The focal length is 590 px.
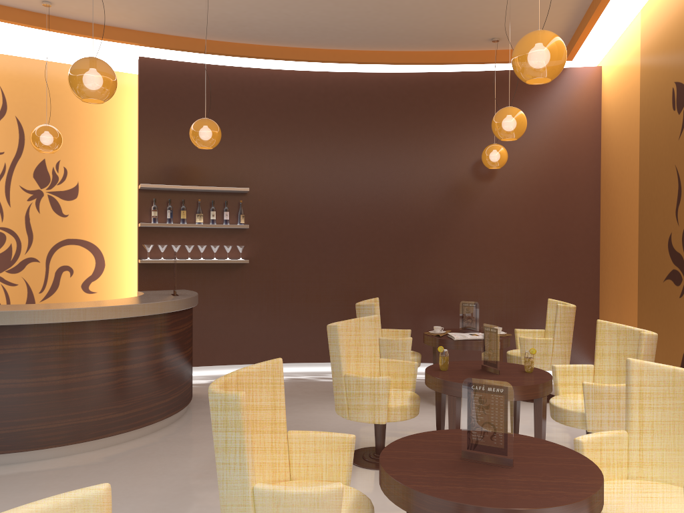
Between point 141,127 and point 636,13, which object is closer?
point 636,13

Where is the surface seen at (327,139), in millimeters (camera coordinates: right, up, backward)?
(-182, 1480, -7522)

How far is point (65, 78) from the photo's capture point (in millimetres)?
7253

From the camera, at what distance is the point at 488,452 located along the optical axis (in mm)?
2390

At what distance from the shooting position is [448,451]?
253 cm

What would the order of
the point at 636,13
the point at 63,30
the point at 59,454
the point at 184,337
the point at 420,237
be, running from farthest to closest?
the point at 420,237, the point at 63,30, the point at 636,13, the point at 184,337, the point at 59,454

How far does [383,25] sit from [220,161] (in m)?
2.51

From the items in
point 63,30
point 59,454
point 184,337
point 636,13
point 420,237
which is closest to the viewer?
point 59,454

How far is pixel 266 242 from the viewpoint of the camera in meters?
7.43

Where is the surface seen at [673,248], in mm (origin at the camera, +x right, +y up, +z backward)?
(2708, 68, -4836)

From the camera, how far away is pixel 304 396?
6208mm

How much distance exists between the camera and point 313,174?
7509 mm

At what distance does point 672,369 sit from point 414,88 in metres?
5.48

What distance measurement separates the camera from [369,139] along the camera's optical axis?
754 centimetres

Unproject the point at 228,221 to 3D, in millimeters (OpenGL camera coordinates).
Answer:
(-1379, 425, -7172)

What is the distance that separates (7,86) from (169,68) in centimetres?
188

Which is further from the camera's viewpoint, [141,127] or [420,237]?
[420,237]

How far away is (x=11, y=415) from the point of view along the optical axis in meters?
4.17

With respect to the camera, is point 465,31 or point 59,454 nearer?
point 59,454

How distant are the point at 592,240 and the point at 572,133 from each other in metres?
1.34

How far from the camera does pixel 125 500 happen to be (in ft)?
11.8

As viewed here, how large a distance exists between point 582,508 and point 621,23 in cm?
556

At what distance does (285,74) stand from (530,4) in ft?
9.91
